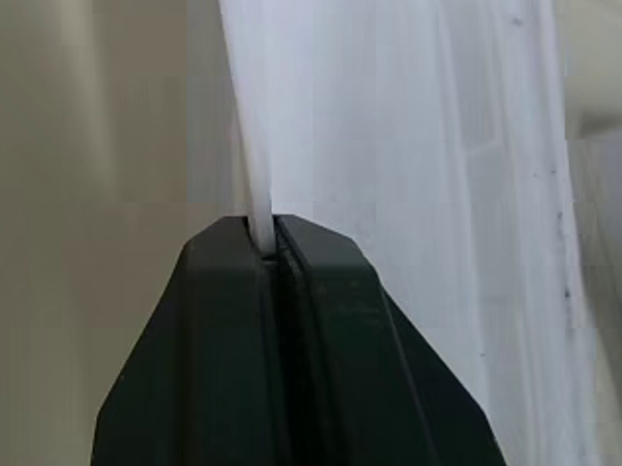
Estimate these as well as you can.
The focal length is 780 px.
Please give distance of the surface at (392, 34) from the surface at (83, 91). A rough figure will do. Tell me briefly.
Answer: Estimated: 0.07 m.
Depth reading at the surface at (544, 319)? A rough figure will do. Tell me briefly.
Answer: Roughly 0.18 m from the viewpoint.
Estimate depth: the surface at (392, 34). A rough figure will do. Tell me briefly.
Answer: Close to 0.16 m.
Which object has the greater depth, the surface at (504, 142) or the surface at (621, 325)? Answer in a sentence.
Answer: My answer is the surface at (621, 325).
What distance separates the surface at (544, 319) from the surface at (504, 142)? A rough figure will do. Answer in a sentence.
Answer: It's about 0.04 m.
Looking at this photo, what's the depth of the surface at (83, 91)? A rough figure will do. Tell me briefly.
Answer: 0.17 m or so.
